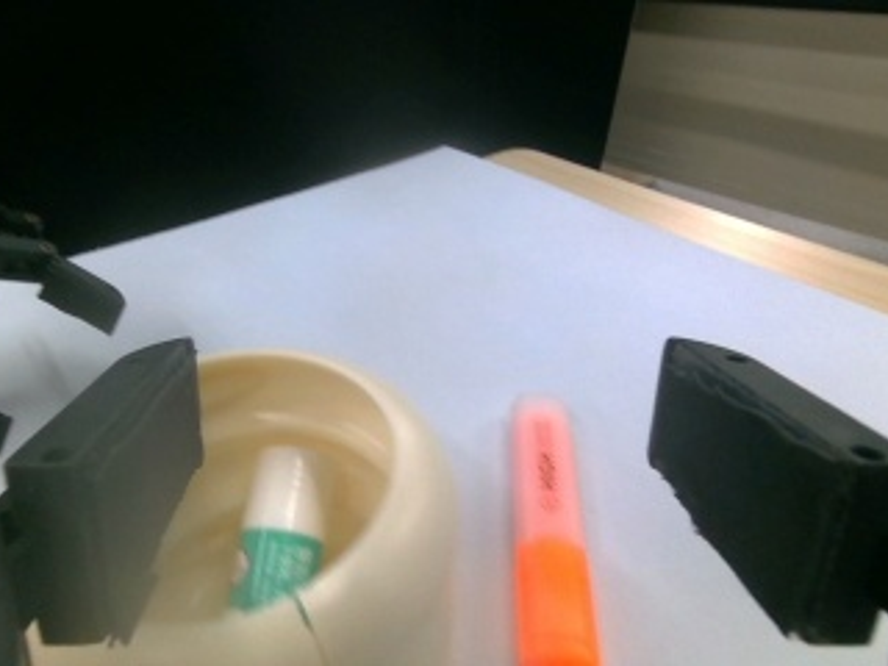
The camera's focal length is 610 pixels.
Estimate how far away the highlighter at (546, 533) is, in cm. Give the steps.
Real size: about 2.4 cm
Opposite edges: (515, 534), (585, 533)
Apparent size = sqrt((585 - 515)^2 + (534 - 533)^2) = 70 px
Distance = focal length * real size / apparent size = 610 * 2.4 / 70 = 20.9 cm
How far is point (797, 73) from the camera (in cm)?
126.0
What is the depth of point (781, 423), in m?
0.071
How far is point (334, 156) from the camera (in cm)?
94.8
